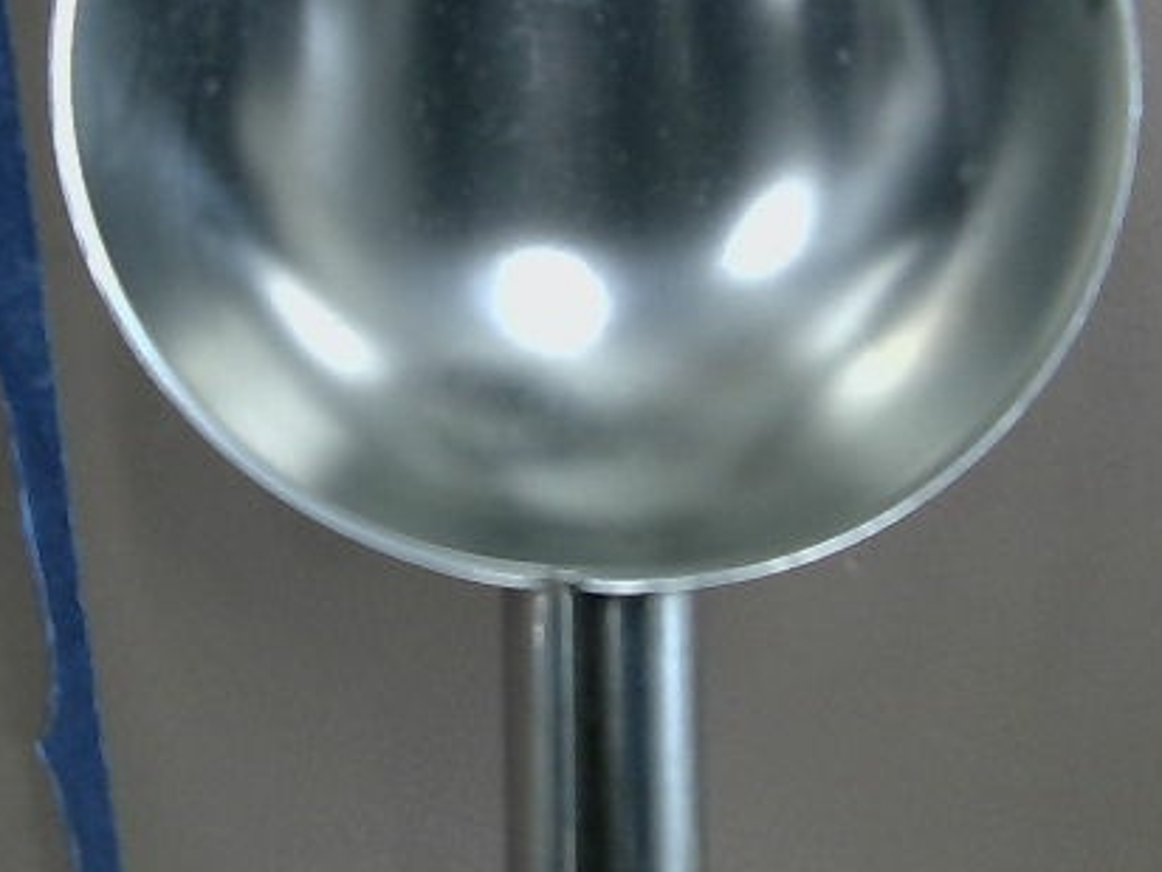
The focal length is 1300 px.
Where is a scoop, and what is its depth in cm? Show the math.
Position in the image: (596, 60)
Endpoints: (111, 307), (1087, 307)
Size in pixels = 1087 - 111 = 976 px
Actual size ~ 10.4 cm
Depth = focal length * actual size / size in pixels = 1300 * 10.4 / 976 = 13.9 cm
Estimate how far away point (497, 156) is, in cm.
14.0
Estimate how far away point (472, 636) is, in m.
0.20
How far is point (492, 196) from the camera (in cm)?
13.9
